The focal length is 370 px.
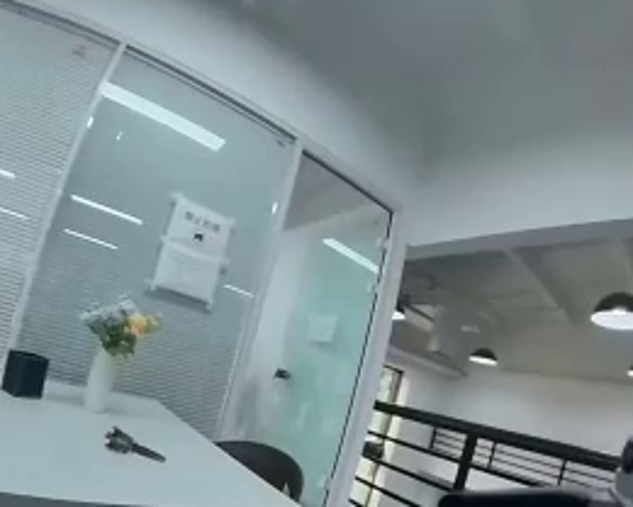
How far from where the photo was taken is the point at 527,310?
15.505ft

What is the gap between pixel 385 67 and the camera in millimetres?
2878

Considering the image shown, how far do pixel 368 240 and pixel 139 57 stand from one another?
180.7 centimetres

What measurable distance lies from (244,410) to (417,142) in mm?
2456

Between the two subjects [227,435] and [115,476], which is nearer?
[115,476]

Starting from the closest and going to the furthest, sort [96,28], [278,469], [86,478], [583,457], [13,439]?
[86,478]
[13,439]
[278,469]
[96,28]
[583,457]

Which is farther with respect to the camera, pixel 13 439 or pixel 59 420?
pixel 59 420

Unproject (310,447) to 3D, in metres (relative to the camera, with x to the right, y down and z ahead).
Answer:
(-0.008, 1.231, 2.147)

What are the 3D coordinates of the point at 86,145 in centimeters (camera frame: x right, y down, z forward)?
(-100.4, -54.0, 149.0)

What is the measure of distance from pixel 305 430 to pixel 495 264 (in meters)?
3.258

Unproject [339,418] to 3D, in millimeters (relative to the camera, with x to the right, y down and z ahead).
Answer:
(181, 1081, 2299)

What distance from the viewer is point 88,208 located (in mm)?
1458

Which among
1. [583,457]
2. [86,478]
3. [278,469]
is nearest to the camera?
[86,478]

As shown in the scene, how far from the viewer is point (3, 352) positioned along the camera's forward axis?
1.113 m

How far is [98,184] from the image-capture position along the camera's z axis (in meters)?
1.502

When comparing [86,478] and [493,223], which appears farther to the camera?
[493,223]

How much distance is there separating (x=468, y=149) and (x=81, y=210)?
261.3 centimetres

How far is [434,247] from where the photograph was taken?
8.917 feet

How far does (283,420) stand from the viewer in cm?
204.7

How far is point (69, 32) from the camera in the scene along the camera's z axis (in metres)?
1.508

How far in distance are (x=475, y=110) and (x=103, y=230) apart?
9.147 feet

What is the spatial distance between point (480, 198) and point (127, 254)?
7.357 feet

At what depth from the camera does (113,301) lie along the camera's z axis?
1.460 meters
